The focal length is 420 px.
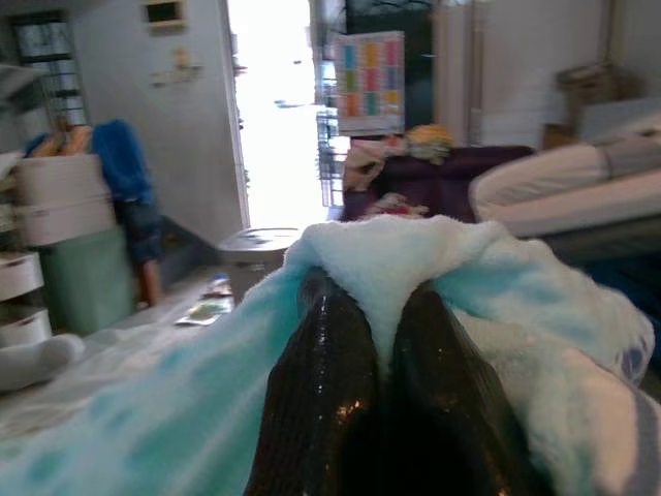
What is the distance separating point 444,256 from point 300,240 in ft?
0.112

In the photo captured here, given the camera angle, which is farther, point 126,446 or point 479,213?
point 479,213

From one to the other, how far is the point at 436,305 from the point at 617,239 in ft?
3.234

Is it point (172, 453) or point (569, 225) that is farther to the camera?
point (569, 225)

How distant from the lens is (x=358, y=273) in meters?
0.078

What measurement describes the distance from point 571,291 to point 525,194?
3.016 feet

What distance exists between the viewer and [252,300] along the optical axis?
0.114 meters

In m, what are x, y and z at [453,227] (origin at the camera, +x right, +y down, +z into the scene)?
(0.030, -0.004, 0.102)

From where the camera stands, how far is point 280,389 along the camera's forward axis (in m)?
0.061

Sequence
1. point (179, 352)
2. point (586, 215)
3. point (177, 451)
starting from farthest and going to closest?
point (586, 215) → point (179, 352) → point (177, 451)

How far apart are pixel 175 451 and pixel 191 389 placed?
0.013 m

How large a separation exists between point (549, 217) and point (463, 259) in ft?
3.058

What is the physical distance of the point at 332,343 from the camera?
0.063 metres

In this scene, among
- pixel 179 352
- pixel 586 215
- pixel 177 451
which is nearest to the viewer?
pixel 177 451

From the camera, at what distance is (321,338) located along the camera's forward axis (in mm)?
64

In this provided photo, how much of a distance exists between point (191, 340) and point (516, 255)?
0.092 metres

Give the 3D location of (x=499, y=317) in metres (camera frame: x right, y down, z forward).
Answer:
(0.042, 0.018, 0.105)

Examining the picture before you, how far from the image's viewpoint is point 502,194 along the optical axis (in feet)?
3.174

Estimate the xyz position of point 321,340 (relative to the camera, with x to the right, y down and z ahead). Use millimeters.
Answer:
(-1, 14, 63)

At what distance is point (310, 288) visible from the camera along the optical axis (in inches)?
3.46

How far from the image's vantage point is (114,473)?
0.307ft

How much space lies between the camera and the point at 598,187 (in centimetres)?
87.8

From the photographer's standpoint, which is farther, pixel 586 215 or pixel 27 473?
pixel 586 215
